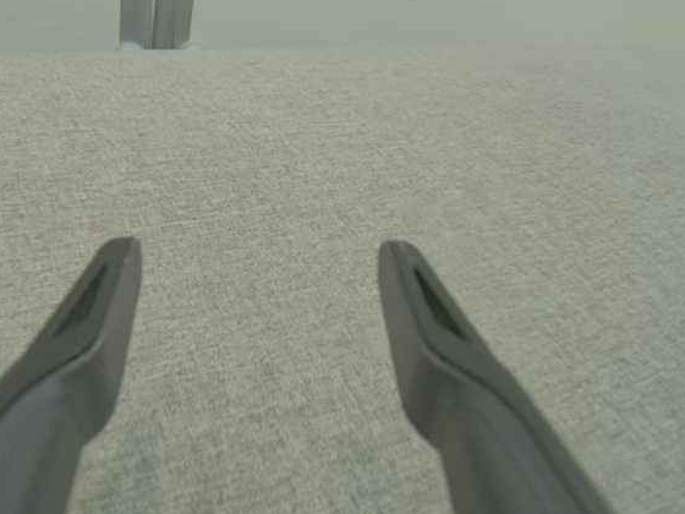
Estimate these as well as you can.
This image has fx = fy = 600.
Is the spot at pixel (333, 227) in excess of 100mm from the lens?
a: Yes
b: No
a
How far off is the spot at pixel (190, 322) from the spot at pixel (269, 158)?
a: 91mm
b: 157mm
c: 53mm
a
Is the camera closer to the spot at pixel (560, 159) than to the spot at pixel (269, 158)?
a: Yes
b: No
b
